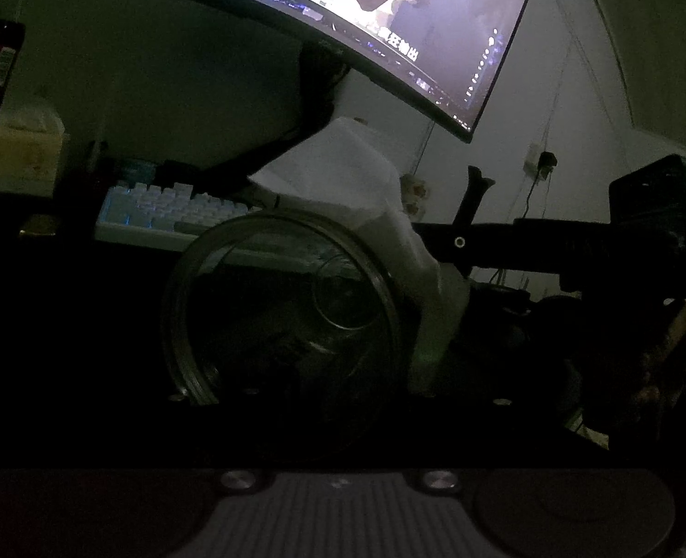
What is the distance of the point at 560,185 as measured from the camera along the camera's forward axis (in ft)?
4.04

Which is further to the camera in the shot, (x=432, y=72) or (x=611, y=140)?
(x=611, y=140)

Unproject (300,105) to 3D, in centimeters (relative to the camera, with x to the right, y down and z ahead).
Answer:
(-7.8, -32.3, 58.0)

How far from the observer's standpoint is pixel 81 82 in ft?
1.15

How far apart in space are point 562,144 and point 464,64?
3.351ft

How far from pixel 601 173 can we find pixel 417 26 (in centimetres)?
180.6

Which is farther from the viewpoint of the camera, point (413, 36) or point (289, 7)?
point (413, 36)

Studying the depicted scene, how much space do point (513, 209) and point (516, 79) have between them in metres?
0.47

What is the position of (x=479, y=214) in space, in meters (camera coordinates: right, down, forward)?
(0.432, -0.206, 1.023)

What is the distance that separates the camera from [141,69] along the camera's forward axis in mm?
399

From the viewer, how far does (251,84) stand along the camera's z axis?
0.51 meters

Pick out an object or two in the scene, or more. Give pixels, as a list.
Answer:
- crumpled white tissue (343,177)
- round clear glass container (233,310)

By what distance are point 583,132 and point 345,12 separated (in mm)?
1457

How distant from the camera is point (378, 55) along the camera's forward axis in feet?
1.17

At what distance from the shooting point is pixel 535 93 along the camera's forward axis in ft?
3.07

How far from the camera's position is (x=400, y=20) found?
1.124ft

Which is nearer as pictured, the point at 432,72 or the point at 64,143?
the point at 64,143

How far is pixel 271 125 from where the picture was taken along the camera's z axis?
56.9 cm
